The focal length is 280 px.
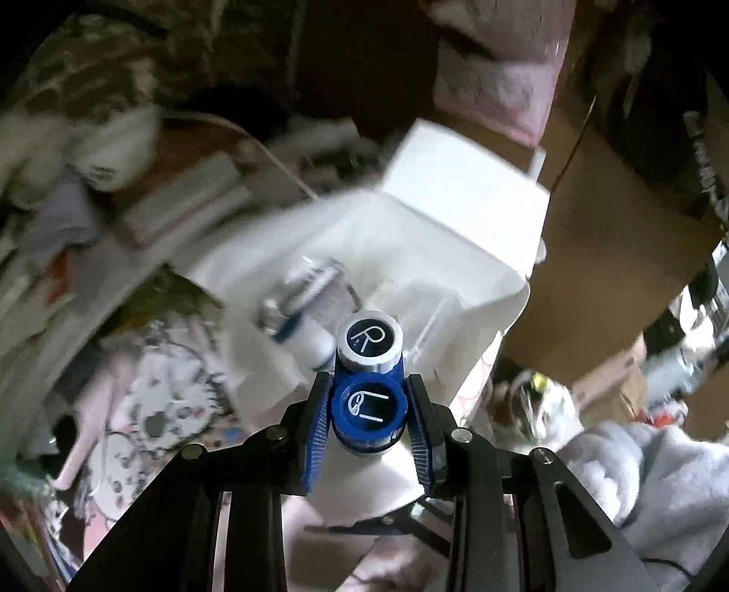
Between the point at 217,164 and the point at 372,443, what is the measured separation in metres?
0.281

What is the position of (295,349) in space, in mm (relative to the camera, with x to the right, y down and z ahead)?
(-47, 26, 189)

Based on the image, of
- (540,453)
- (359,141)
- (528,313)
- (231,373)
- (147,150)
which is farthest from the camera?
(528,313)

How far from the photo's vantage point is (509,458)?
68 mm

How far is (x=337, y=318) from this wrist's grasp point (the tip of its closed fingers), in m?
0.094

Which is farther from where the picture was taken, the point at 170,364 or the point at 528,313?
the point at 528,313

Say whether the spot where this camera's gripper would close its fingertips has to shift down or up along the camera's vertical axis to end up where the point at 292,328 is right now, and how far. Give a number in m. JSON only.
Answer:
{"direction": "up", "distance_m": 0.023}

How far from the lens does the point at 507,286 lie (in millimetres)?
209

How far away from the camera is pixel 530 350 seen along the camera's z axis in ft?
2.071

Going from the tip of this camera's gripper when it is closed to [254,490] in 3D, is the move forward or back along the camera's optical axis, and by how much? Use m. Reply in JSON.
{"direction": "back", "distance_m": 0.078}

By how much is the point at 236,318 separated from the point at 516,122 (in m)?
0.443

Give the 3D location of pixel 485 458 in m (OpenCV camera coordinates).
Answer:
(0.033, 0.040, 0.063)

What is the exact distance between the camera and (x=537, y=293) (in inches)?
20.15

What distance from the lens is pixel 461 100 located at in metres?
0.329

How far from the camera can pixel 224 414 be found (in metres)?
0.230

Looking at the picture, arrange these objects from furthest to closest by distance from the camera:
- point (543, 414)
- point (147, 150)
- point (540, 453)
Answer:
point (543, 414) → point (147, 150) → point (540, 453)

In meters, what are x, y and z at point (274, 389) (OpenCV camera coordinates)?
(-0.045, 0.040, 0.135)

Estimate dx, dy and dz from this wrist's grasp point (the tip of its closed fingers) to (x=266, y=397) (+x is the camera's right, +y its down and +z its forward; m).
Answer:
(-0.052, 0.012, 0.010)

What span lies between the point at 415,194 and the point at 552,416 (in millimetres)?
948

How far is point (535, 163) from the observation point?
0.189 meters

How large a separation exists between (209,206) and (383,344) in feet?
0.801

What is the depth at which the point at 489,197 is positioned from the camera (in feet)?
0.625

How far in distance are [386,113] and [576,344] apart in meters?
0.665

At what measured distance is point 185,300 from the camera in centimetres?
27.8

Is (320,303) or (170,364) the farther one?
(170,364)

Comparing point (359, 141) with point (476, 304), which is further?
point (359, 141)

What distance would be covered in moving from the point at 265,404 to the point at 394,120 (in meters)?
0.522
